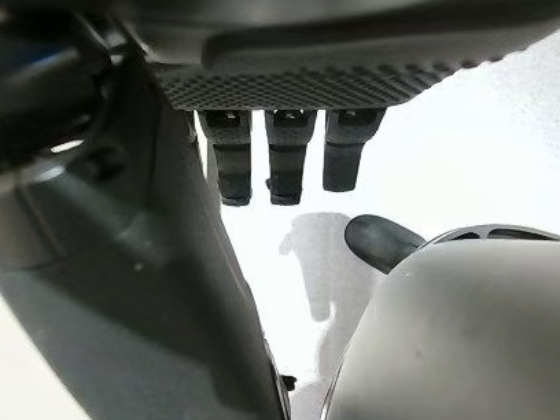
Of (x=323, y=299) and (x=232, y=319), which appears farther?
(x=323, y=299)

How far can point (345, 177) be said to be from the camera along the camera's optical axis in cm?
18.4

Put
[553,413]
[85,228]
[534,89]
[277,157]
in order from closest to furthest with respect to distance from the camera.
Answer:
[85,228], [553,413], [277,157], [534,89]

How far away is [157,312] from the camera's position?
61 mm

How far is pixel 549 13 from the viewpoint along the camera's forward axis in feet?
0.216

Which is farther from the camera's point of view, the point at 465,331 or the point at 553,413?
the point at 465,331

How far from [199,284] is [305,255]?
66.3 cm

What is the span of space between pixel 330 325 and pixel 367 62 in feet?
2.173

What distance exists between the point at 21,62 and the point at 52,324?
3.6cm

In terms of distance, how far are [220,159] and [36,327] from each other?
0.353ft

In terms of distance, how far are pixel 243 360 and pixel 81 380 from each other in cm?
2.8

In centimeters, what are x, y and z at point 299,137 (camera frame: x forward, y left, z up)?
(16.2, -0.7, 2.7)

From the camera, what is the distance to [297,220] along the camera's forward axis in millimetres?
734

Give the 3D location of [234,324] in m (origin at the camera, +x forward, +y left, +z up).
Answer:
(0.071, 0.008, -0.020)

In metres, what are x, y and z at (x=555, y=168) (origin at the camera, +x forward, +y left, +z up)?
(0.650, -0.398, 0.056)

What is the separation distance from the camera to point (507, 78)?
0.684 m

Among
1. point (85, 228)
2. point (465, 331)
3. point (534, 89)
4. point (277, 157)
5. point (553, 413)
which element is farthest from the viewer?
point (534, 89)

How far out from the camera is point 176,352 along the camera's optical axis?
0.064 metres

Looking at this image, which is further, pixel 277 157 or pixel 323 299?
pixel 323 299

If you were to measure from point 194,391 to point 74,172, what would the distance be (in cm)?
4.2

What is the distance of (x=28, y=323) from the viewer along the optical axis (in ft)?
0.195

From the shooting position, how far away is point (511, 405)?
0.079 meters

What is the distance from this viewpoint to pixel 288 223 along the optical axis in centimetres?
73.7
